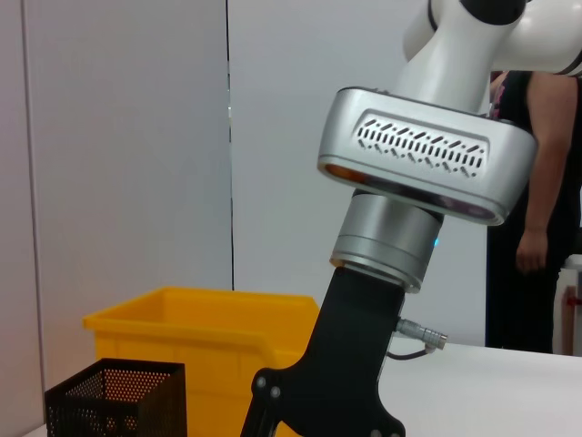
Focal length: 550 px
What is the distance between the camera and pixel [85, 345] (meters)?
0.620 m from the camera.
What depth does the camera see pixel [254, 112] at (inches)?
35.3 in from the camera.
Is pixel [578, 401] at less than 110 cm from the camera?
Yep
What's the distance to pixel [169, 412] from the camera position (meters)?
I'd estimate 0.393 m.
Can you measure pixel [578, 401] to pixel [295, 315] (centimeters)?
My estimate is 32.3 cm.
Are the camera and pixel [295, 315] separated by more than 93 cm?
Nope
